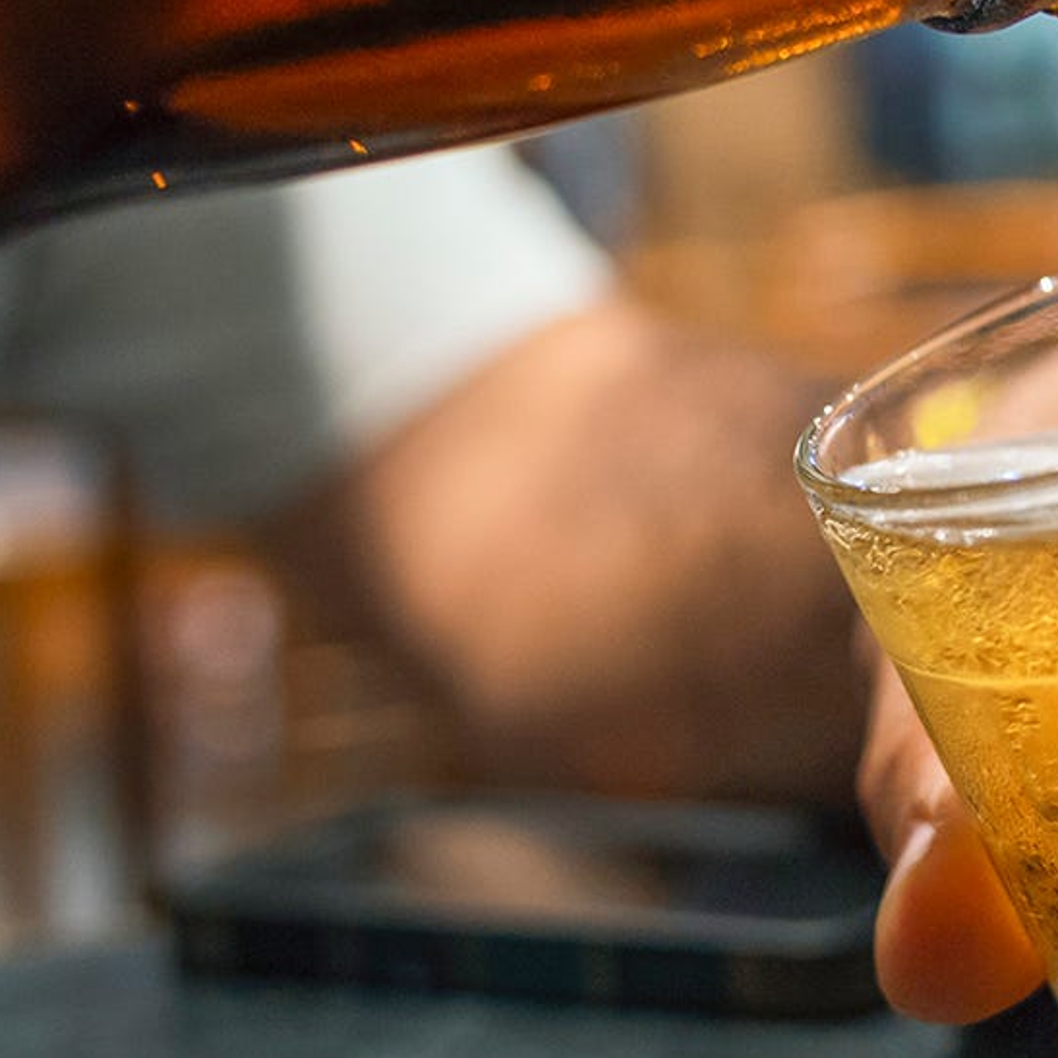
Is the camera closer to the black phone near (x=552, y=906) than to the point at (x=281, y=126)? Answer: No
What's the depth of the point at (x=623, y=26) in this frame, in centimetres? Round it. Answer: 37 centimetres
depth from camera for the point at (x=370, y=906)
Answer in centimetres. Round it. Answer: 49 centimetres
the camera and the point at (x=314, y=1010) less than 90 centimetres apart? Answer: Yes
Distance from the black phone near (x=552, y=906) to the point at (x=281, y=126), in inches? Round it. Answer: 6 inches
